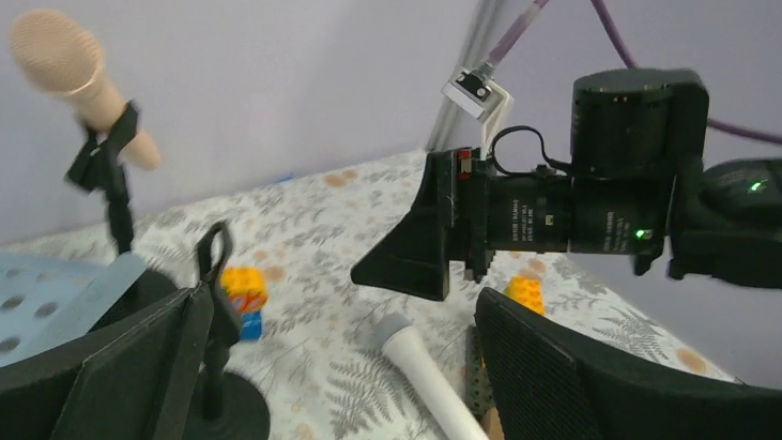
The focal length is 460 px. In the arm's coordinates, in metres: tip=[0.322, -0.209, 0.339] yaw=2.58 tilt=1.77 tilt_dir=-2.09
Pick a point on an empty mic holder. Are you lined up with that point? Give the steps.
Empty mic holder: pixel (231, 431)
Where the gripper would land if it went straight down: below the picture
Error right in the picture ≈ -0.043 m
Error up in the picture ≈ 0.111 m
Picture right, in the arm's axes = (cos(yaw), sin(yaw)) = (cos(2.58), sin(2.58)) = (-0.846, 0.533)
Picture up, in the arm's axes = (-sin(yaw), cos(yaw)) = (-0.533, -0.846)
Move = error right × picture right + error up × picture up = -0.043 × (-0.846, 0.533) + 0.111 × (-0.533, -0.846) = (-0.023, -0.117) m
Target = tip + move = (0.322, -0.209) + (-0.023, -0.117) = (0.299, -0.326) m
Length of the move = √((-0.023)² + (-0.117)²) = 0.119 m
Lined up (within 0.02 m)? 0.119 ≥ 0.02, so no
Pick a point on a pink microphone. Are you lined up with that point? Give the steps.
Pink microphone: pixel (66, 62)
Where the gripper would land if it went straight down: below the picture
Error right in the picture ≈ -0.173 m
Error up in the picture ≈ 0.184 m
Picture right, in the arm's axes = (cos(yaw), sin(yaw)) = (cos(2.58), sin(2.58)) = (-0.846, 0.533)
Picture up, in the arm's axes = (-sin(yaw), cos(yaw)) = (-0.533, -0.846)
Move = error right × picture right + error up × picture up = -0.173 × (-0.846, 0.533) + 0.184 × (-0.533, -0.846) = (0.048, -0.248) m
Target = tip + move = (0.322, -0.209) + (0.048, -0.248) = (0.370, -0.457) m
Length of the move = √(0.048² + (-0.248)²) = 0.253 m
Lined up (within 0.02 m)? 0.253 ≥ 0.02, so no
